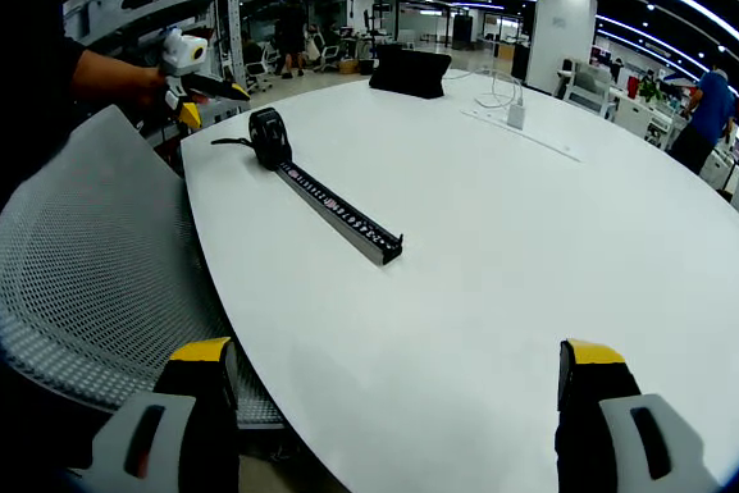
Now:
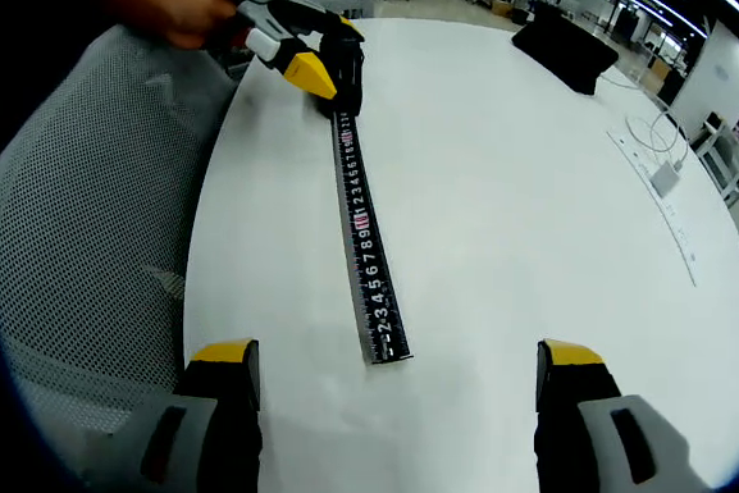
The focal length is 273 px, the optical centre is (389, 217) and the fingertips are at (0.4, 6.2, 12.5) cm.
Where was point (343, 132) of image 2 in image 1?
[290, 172]
